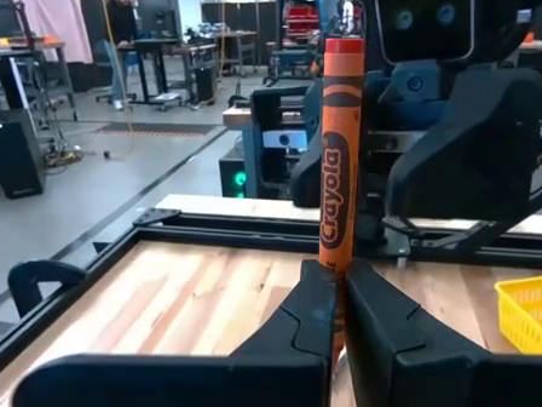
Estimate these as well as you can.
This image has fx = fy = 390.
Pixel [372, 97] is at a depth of 19 cm.
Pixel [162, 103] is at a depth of 572 cm.
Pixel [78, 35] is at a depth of 492 cm.
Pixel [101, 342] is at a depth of 45 cm.
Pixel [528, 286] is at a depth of 41 cm.
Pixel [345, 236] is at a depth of 10 cm.
